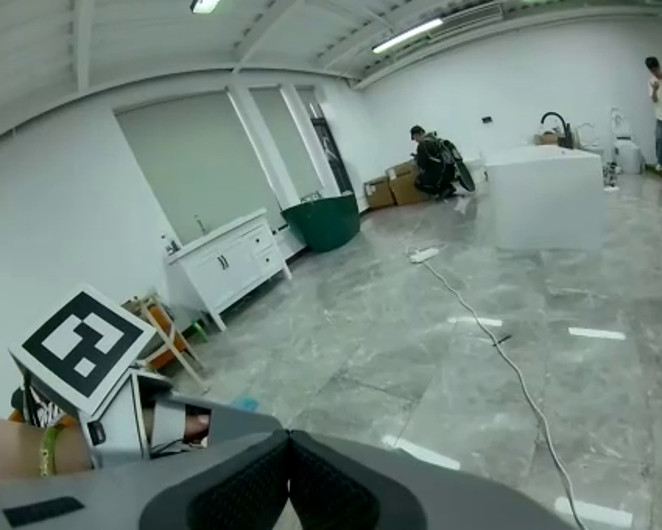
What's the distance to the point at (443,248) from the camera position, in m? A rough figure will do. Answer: ~1.9 m
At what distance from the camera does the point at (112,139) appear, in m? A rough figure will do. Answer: ~1.7 m
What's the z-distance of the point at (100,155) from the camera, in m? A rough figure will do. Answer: ~1.6 m
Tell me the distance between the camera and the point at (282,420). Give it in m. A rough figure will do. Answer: ~0.8 m
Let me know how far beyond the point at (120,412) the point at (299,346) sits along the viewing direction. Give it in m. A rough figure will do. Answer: ~1.2 m
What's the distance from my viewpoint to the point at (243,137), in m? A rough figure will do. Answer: ~2.9 m
